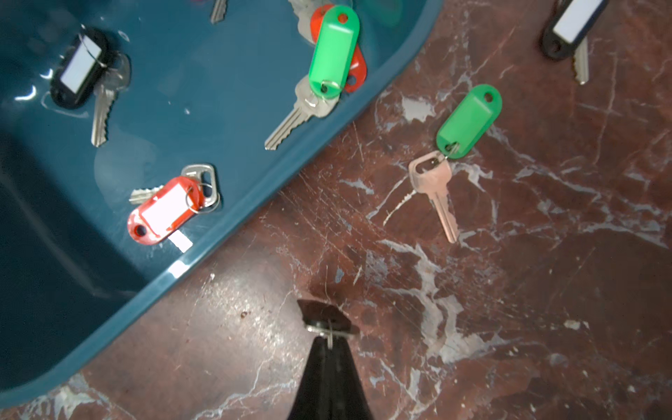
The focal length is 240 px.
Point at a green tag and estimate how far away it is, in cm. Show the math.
Location: (477, 111)
Opposite edges: (443, 153), (496, 89)
Span in the image = sqrt((496 - 443)**2 + (153 - 89)**2) = 83 px
Actual span ~ 4.9 cm
Depth = focal length * actual span / span in the image = 240 * 4.9 / 83 = 14.2 cm
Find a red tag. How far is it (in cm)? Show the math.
Location: (178, 200)
Opposite edges: (133, 238), (199, 183)
Span in the image = sqrt((199 - 133)**2 + (238 - 183)**2) = 86 px
Actual span ~ 5.0 cm
Depth = focal length * actual span / span in the image = 240 * 5.0 / 86 = 14.0 cm
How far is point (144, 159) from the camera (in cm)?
14.2
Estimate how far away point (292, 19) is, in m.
0.14
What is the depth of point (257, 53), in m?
0.14
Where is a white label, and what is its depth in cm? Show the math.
Location: (78, 69)
Opposite edges: (67, 88), (93, 41)
Span in the image = sqrt((93 - 67)**2 + (88 - 41)**2) = 54 px
Actual span ~ 3.0 cm
Depth = focal length * actual span / span in the image = 240 * 3.0 / 54 = 13.3 cm
